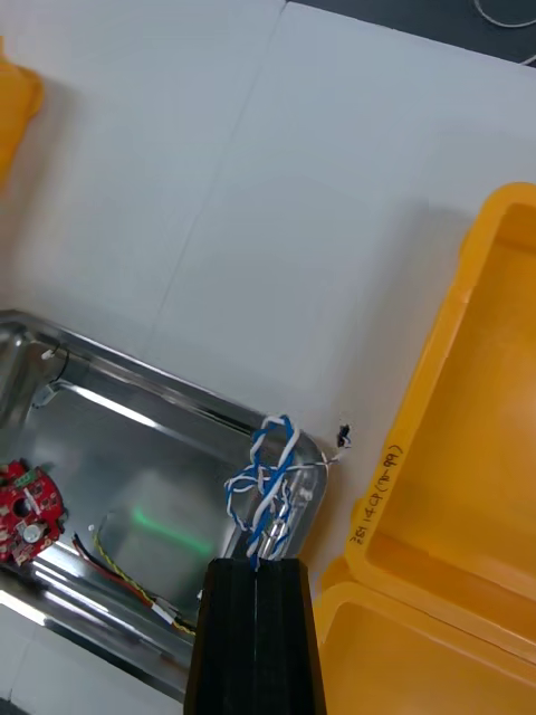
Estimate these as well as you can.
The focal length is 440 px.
The camera sees the surface at column 94, row 537 at a depth of 420 mm.
Relative to the camera, the surface at column 93, row 577 sits at a depth of 421 mm.
By my estimate, the surface at column 228, row 279 is 405 mm from the camera.
Of the surface at column 413, row 146 and the surface at column 482, row 649, the more remote from the camera is the surface at column 413, row 146.
The depth of the surface at column 390, row 284 is 381 mm.
Seen from the camera, the surface at column 114, row 298 lies at a depth of 422 mm.
